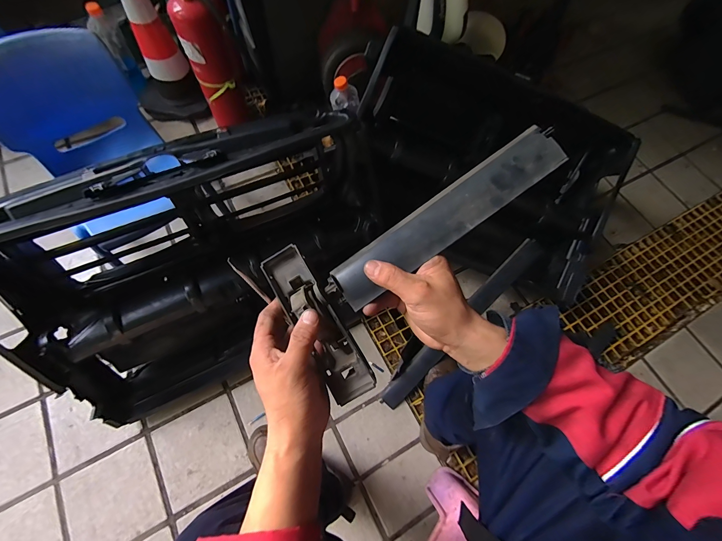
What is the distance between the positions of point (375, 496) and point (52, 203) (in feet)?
3.12

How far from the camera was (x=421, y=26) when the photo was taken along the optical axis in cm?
101.0

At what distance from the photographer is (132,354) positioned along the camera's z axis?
82.0cm

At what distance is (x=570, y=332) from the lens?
39.55 inches

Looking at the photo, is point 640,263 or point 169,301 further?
point 640,263

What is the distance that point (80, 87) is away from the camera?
68.5 cm

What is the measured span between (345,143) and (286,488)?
27.91 inches

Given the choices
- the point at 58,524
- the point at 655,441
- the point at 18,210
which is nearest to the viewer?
the point at 655,441

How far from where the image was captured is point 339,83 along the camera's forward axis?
100.2cm

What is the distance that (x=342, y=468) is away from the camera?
0.81 metres

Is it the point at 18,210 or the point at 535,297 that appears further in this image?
the point at 535,297

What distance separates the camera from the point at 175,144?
644 millimetres

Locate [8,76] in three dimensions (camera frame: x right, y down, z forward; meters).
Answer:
(-0.683, -0.376, 0.607)

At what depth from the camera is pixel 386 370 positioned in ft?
2.98

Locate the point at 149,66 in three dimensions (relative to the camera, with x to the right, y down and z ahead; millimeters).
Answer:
(-762, -736, 1130)

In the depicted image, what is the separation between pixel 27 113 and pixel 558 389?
3.437 ft

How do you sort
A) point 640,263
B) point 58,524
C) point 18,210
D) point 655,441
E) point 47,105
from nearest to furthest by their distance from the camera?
point 655,441 < point 18,210 < point 47,105 < point 58,524 < point 640,263

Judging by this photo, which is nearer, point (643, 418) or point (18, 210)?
point (643, 418)

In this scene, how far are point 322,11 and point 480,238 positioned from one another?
926 millimetres

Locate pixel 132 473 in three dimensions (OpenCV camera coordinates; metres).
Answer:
(-0.570, 0.507, 0.783)

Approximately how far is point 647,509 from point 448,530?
48.7cm

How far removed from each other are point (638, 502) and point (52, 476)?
1.16 m

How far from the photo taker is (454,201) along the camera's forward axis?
340 millimetres
